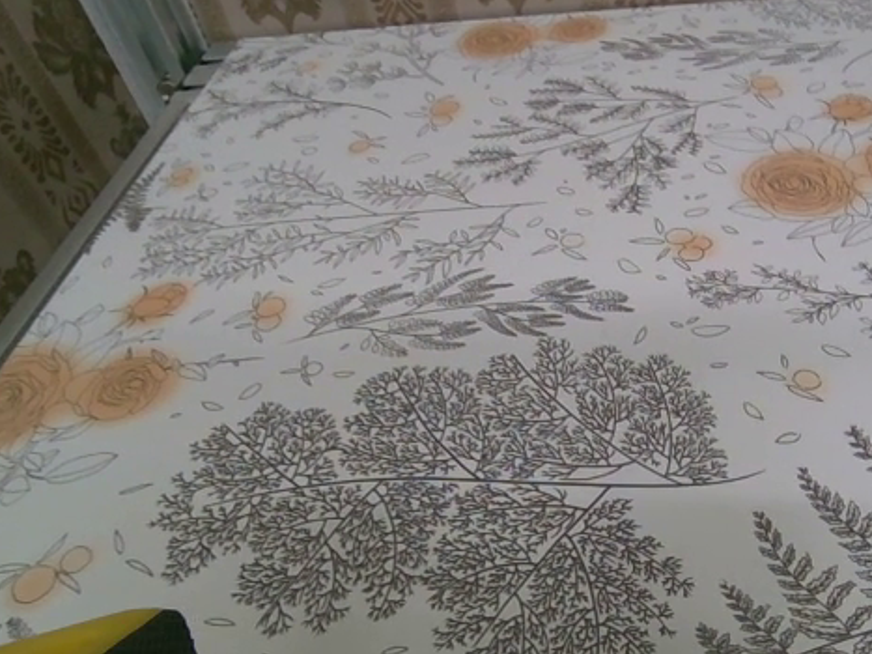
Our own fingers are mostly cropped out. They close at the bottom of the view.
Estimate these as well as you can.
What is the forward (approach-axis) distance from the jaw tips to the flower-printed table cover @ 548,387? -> In the gripper's forward direction, the gap from the tips to the flower-printed table cover @ 548,387 measures 12.2 cm.
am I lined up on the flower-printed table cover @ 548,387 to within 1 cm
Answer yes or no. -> No
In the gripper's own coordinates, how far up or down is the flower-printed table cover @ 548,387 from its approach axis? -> The up/down offset of the flower-printed table cover @ 548,387 from the tool axis, in the tool frame, is 2.7 cm down.
